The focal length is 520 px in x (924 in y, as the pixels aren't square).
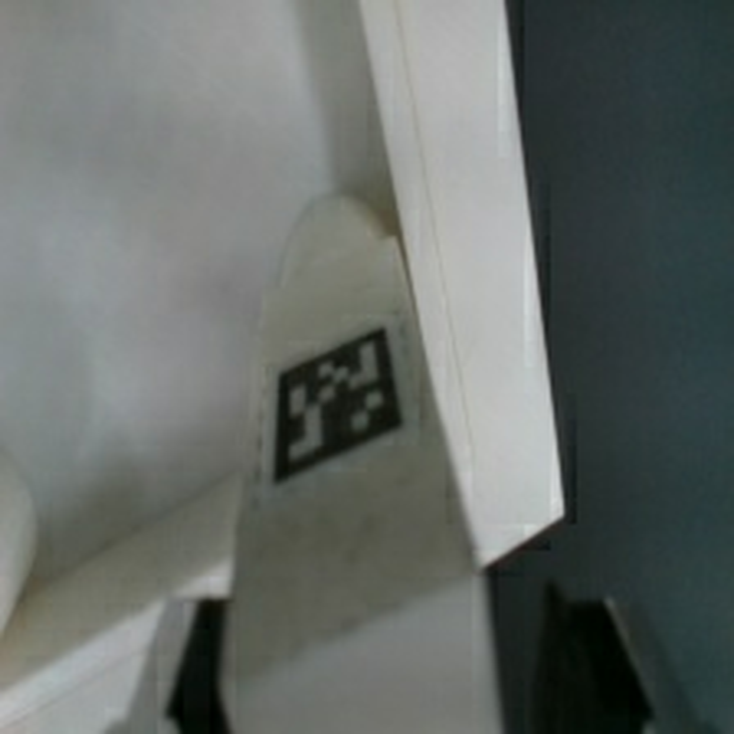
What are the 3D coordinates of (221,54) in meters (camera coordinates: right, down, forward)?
(-0.037, -0.043, 0.128)

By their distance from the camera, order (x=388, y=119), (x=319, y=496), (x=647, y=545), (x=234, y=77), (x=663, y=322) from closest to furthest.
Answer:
(x=319, y=496)
(x=388, y=119)
(x=234, y=77)
(x=663, y=322)
(x=647, y=545)

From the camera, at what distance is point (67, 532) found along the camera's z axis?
0.522ft

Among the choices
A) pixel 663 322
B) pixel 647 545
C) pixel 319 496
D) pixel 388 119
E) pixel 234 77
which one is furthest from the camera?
pixel 647 545

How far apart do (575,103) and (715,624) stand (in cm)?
12.7

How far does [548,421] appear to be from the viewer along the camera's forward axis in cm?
13.0

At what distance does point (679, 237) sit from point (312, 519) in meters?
0.130

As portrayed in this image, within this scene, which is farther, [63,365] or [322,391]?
[63,365]

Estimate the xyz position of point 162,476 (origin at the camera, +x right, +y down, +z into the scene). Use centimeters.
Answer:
(-6.4, 2.0, 15.7)

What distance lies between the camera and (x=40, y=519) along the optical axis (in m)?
0.157

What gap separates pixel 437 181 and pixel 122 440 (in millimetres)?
103

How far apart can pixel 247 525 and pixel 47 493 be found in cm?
11.6

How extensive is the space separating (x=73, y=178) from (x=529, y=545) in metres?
0.149

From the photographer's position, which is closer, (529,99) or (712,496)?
(529,99)

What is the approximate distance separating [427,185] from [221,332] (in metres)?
0.067

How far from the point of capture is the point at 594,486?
170 millimetres

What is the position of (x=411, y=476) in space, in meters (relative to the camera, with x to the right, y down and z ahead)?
(0.005, 0.009, 0.069)

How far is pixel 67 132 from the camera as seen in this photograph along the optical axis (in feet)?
0.427

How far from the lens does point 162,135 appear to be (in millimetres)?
132

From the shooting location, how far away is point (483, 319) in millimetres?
122

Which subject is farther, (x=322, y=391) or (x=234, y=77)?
(x=234, y=77)

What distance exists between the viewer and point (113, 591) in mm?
147

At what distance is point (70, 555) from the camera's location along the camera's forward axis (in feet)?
0.529
